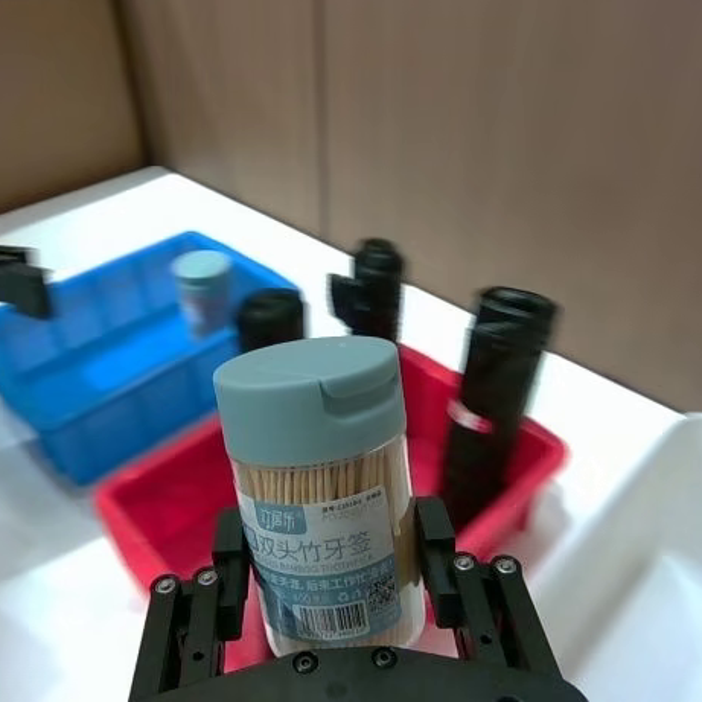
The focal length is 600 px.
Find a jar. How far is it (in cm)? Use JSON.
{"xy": [312, 413], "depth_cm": 13.1}
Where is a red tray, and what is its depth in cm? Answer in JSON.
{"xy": [160, 504], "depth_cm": 38.2}
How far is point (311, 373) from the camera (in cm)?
13.5
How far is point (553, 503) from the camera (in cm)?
42.5
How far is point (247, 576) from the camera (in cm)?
14.7
